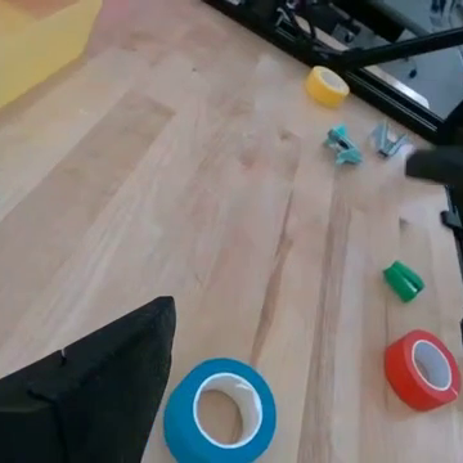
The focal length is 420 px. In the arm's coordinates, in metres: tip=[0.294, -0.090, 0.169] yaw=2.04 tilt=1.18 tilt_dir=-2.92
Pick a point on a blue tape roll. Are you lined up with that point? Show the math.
Blue tape roll: at (223, 374)
Where the gripper would land if lowered straight down: below the picture
Gap right in the picture ≈ 0.037 m
Gap up in the picture ≈ 0.050 m
Picture right, in the arm's axes = (cos(yaw), sin(yaw)) = (cos(2.04), sin(2.04)) = (-0.452, 0.892)
Picture up, in the arm's axes = (-sin(yaw), cos(yaw)) = (-0.892, -0.452)
Move = gap right * picture right + gap up * picture up = 0.037 * (-0.452, 0.892) + 0.050 * (-0.892, -0.452) = (-0.061, 0.010) m
New position = tip + move = (0.294, -0.090) + (-0.061, 0.010) = (0.233, -0.080) m
Distance to move = sqrt((-0.061)^2 + 0.010^2) = 0.062 m
Lined up (within 0.02 m)? 0.062 >= 0.02, so no
